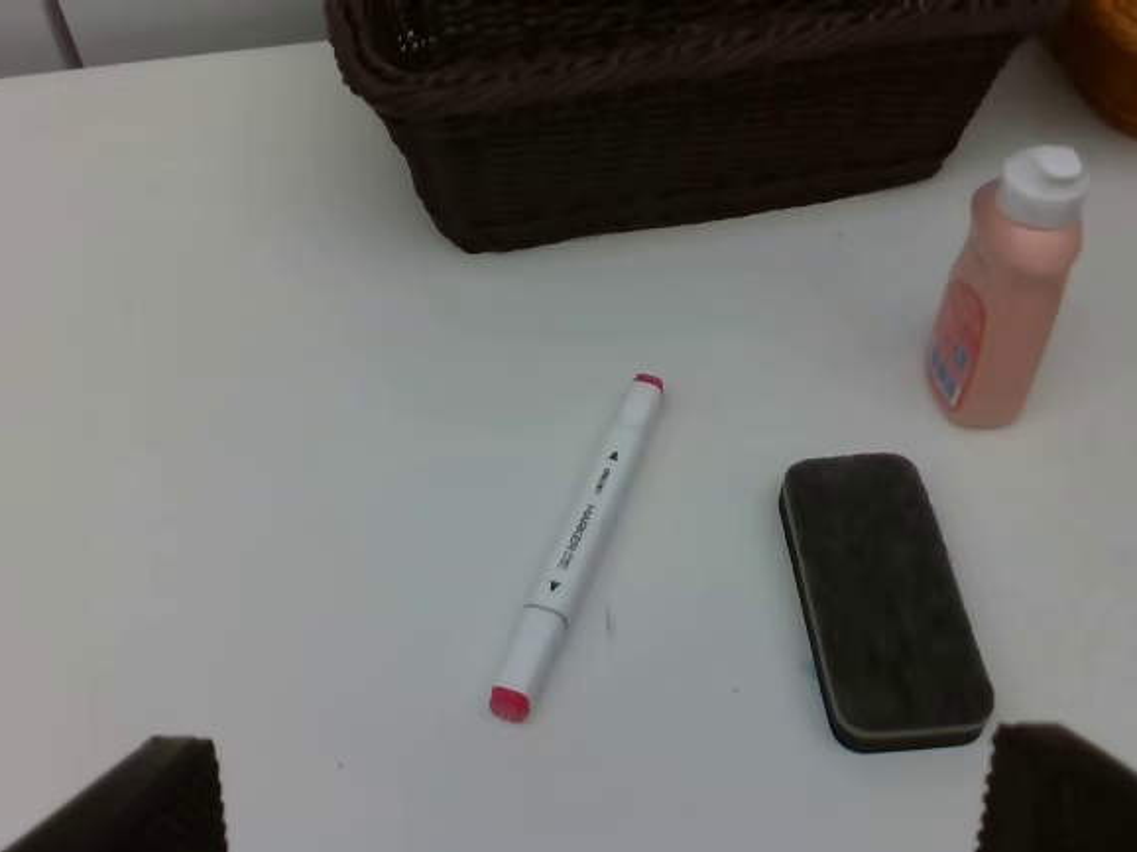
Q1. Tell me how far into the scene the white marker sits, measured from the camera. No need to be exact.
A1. Depth: 448 millimetres.

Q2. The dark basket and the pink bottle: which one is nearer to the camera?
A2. The pink bottle is the nearer one.

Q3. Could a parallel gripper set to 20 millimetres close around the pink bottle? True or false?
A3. False.

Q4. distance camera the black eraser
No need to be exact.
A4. Roughly 423 millimetres.

